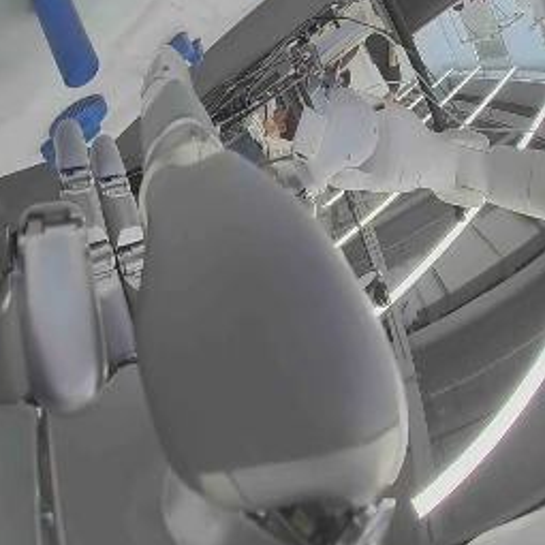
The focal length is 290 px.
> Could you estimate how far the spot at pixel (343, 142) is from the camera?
38cm
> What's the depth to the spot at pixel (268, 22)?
37cm
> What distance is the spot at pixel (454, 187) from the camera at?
50cm
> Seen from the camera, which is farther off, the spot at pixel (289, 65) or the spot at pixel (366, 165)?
The spot at pixel (289, 65)
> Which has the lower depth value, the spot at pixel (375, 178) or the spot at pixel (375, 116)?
The spot at pixel (375, 116)
